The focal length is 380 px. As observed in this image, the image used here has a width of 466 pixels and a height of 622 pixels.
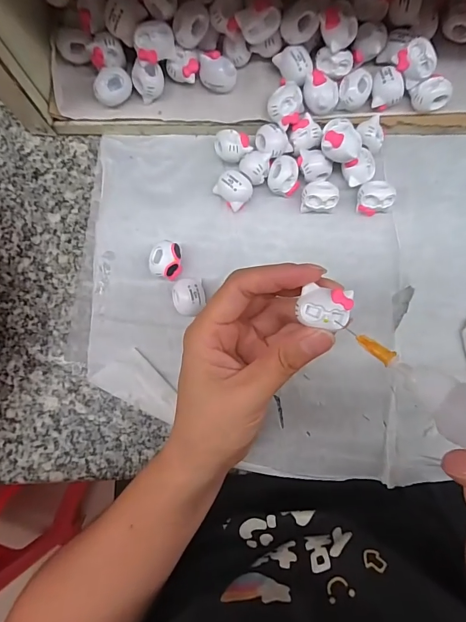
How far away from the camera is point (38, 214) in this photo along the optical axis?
27.6 centimetres

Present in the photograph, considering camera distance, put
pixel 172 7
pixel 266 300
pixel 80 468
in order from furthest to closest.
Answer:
pixel 80 468 > pixel 172 7 > pixel 266 300

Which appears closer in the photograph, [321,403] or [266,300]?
[266,300]

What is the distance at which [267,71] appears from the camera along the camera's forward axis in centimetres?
26.7

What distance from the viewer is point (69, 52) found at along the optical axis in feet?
0.844

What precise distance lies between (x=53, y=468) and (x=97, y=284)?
0.422 feet

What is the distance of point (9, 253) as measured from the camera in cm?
27.4

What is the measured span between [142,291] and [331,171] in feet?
0.521

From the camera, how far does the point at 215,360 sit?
0.621 feet

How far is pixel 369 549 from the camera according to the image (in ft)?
0.762

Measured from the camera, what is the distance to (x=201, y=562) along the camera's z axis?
28.3cm

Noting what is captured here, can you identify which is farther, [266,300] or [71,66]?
[71,66]

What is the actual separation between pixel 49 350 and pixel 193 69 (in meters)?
0.216

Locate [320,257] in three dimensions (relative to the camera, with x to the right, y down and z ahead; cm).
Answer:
(6.2, -3.8, 27.2)

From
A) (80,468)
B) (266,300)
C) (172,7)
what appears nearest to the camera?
(266,300)

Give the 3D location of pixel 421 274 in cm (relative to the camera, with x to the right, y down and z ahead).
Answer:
(13.2, -2.6, 26.7)

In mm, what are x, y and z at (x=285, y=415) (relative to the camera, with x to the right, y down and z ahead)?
(36, 72, 261)

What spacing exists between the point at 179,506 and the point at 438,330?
20.3 centimetres

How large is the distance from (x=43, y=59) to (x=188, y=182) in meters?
0.118

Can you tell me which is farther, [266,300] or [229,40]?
[229,40]

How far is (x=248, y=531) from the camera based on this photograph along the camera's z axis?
28.3 centimetres

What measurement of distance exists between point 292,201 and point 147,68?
12.9 centimetres

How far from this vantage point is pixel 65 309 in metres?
0.270
